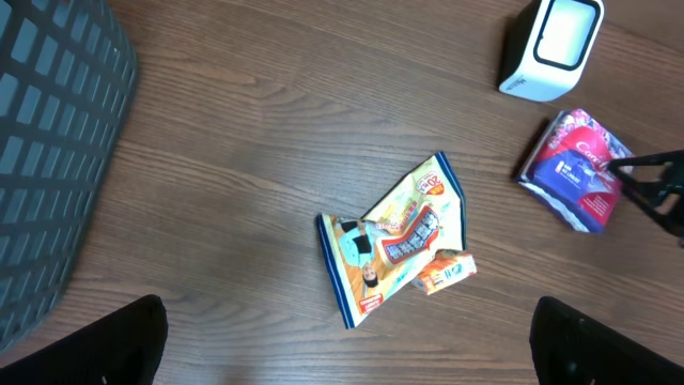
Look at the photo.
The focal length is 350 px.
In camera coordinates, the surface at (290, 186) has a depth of 450 mm.
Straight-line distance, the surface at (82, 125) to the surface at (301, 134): 232 mm.
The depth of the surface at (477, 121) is 498 mm.
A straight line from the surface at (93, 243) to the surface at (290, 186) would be 241 mm long.
